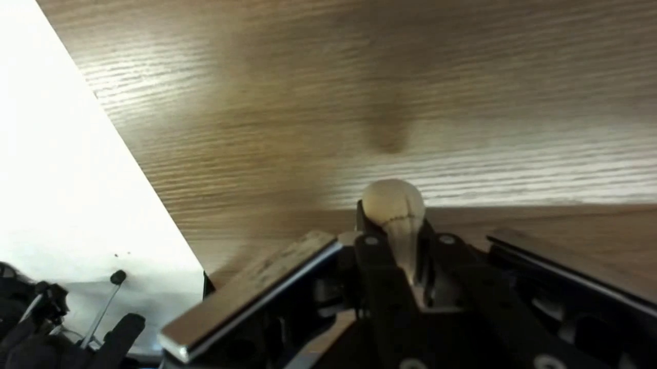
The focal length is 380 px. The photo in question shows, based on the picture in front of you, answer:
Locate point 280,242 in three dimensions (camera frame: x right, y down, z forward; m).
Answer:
(-0.031, 0.036, 0.238)

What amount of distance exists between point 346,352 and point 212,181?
160 millimetres

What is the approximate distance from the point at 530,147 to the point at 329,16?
0.358 ft

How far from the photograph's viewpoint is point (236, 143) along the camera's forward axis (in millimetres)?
200

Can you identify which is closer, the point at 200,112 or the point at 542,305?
the point at 542,305

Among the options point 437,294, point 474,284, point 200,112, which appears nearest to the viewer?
point 474,284

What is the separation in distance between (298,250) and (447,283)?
0.150 feet

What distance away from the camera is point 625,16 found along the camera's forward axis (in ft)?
0.445

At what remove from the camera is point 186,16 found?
0.162m

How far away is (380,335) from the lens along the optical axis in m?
0.076

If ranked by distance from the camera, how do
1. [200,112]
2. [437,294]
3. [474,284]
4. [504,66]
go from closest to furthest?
[474,284] < [437,294] < [504,66] < [200,112]

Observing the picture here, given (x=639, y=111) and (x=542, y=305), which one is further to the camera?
(x=639, y=111)

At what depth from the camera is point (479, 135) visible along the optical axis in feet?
0.572

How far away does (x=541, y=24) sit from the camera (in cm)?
14.1

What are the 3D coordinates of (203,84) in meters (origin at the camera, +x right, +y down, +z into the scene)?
(-0.060, -0.049, 0.181)

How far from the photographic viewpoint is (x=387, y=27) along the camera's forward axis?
0.495 feet

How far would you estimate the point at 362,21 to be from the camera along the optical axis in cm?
15.1

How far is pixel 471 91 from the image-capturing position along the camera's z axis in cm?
16.2

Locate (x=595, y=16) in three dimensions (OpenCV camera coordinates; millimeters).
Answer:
(97, -62, 137)

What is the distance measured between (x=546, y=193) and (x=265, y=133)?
14.5cm

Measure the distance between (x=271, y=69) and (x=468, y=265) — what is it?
0.388 ft

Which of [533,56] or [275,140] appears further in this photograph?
[275,140]

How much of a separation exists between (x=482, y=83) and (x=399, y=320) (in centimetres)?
11.7
